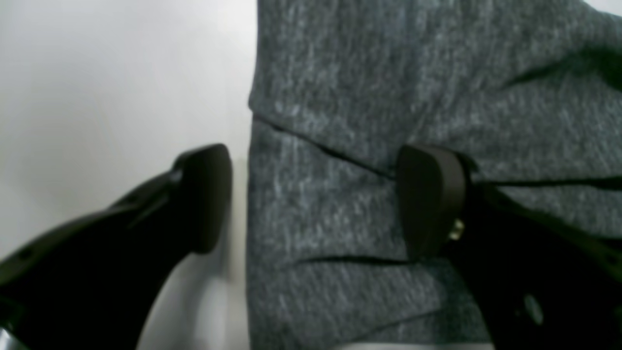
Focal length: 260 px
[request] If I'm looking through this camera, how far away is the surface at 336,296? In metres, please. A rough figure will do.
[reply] 0.09 metres.
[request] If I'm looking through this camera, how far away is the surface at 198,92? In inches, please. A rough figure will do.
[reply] 4 inches.
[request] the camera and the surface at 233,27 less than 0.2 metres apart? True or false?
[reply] True.
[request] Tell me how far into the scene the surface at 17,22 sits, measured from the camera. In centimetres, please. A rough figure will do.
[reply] 11 centimetres.
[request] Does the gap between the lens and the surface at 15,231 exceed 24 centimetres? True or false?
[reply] False.
